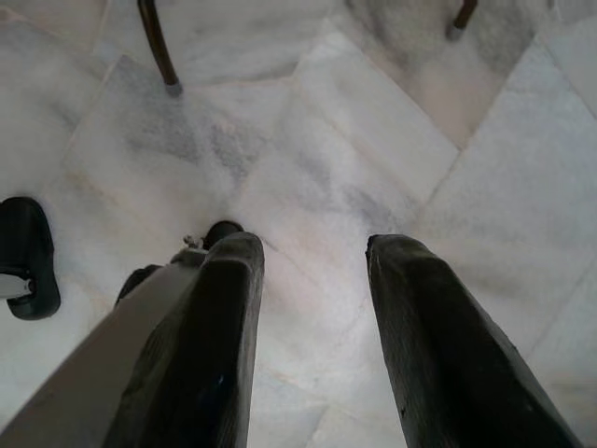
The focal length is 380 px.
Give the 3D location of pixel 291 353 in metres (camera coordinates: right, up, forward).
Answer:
(-0.009, -0.230, 0.663)

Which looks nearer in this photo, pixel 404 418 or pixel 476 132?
pixel 404 418

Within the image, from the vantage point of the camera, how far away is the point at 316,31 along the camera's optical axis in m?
0.617

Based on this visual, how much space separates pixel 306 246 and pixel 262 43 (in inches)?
13.52

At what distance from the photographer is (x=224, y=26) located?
0.604m

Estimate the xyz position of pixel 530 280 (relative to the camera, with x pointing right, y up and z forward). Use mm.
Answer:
(427, -105, 683)

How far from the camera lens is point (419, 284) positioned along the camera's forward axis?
0.069 meters

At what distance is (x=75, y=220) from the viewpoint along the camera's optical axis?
23.96 inches

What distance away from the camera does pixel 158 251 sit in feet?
2.054

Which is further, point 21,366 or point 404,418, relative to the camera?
point 21,366

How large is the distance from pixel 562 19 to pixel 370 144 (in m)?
0.401

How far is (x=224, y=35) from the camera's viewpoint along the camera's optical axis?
0.606 meters

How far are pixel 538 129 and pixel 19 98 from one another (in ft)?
2.827

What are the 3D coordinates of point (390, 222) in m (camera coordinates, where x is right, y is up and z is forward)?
(0.161, 0.000, 0.651)

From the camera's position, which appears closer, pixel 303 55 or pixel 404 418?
pixel 404 418

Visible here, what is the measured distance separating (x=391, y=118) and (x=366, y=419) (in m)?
0.538

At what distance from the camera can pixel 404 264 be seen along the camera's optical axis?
0.247ft

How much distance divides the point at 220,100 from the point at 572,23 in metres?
0.622

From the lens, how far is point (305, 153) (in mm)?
629

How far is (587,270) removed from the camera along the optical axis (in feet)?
2.261

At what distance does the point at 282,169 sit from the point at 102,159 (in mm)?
289
